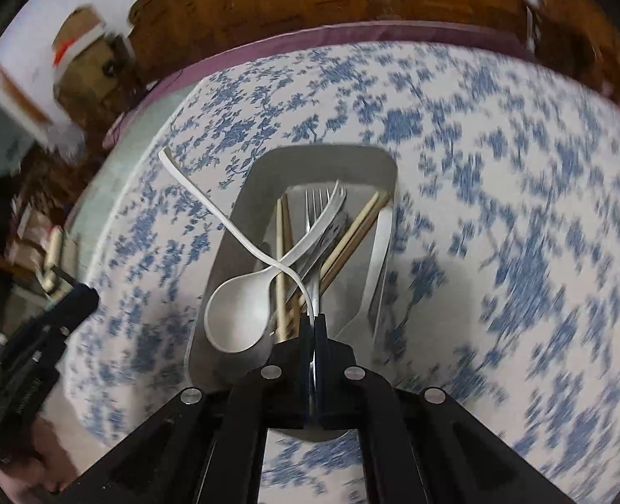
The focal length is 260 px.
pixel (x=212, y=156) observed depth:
32.9 cm.
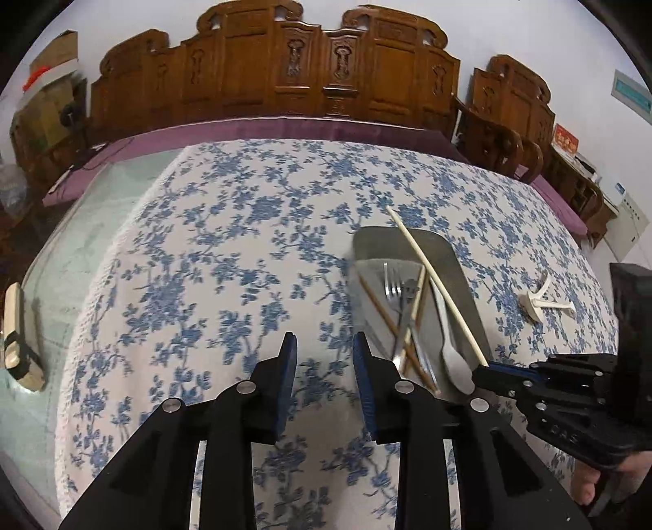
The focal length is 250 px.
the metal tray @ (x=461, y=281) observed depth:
25.5 cm.
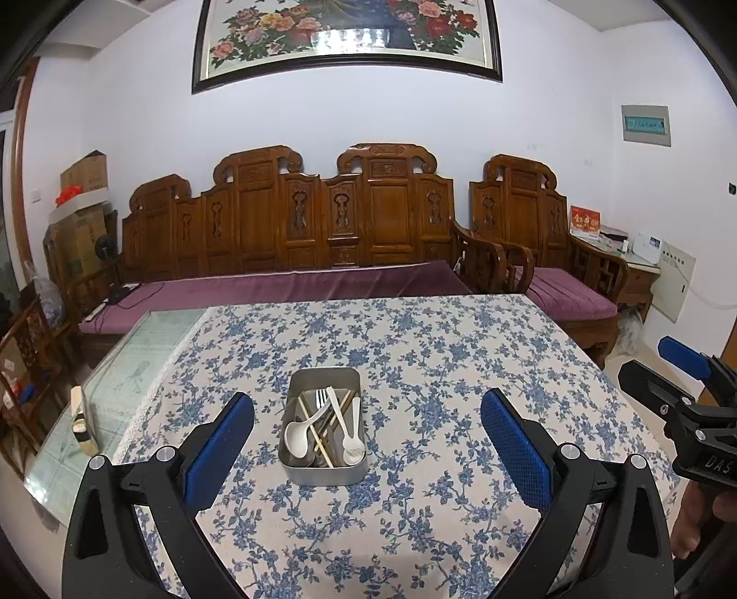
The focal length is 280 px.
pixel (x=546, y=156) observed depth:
130.8 cm.
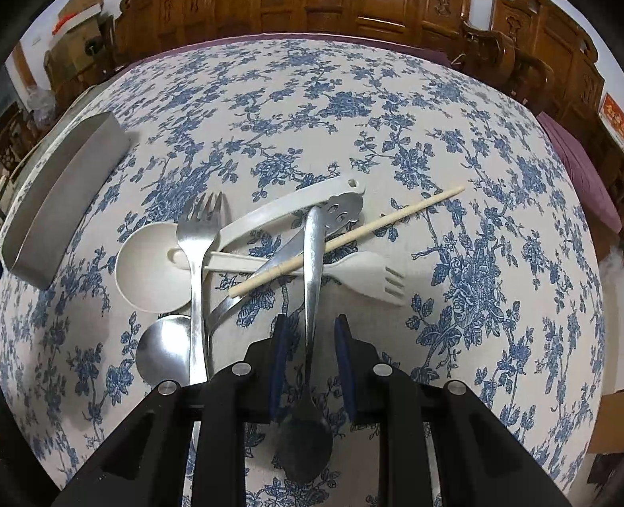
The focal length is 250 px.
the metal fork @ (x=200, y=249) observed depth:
13.3 cm.
